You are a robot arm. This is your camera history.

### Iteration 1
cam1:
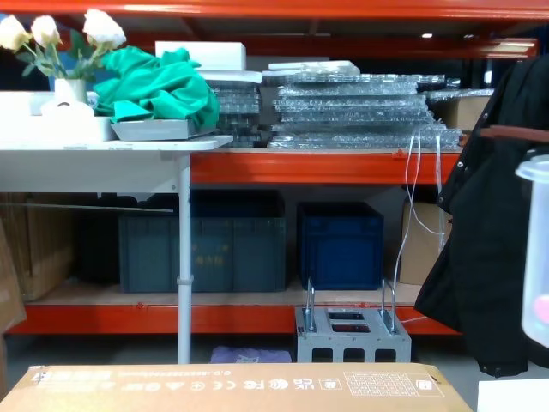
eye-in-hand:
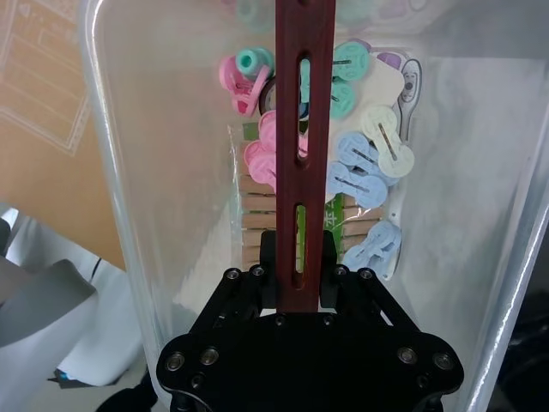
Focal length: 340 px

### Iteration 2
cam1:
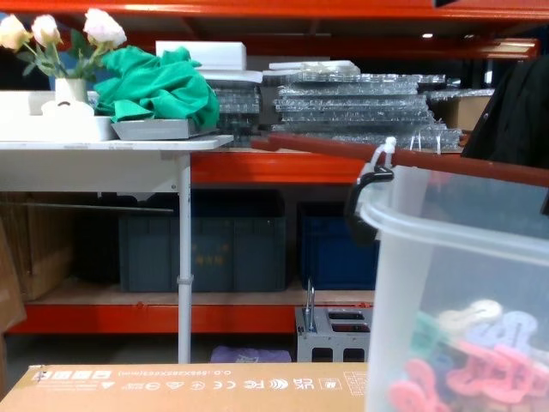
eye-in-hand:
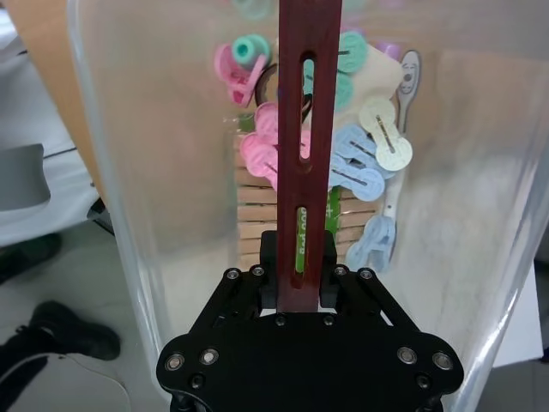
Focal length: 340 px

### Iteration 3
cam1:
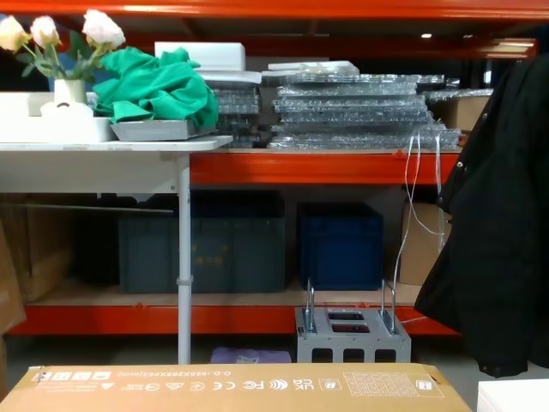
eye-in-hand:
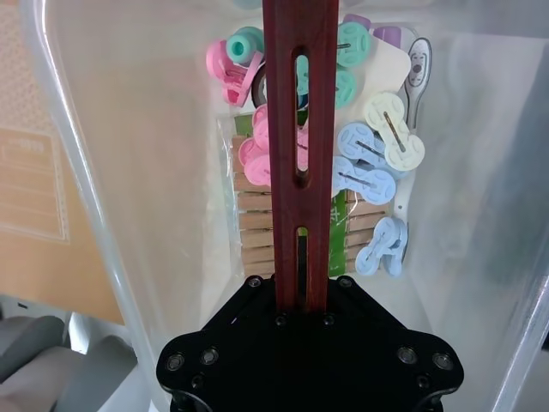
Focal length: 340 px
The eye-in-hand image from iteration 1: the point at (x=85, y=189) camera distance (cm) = 51
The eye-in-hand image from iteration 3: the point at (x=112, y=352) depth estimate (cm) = 59
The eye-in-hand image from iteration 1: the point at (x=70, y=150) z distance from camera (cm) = 49
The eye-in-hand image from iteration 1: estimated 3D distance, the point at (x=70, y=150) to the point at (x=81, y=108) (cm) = 7
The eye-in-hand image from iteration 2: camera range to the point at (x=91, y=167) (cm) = 45
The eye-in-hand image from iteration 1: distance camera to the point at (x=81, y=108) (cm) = 47
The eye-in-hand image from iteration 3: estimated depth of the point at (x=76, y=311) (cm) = 57
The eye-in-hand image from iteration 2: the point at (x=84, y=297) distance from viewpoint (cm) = 112
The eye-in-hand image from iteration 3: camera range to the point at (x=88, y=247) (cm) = 52
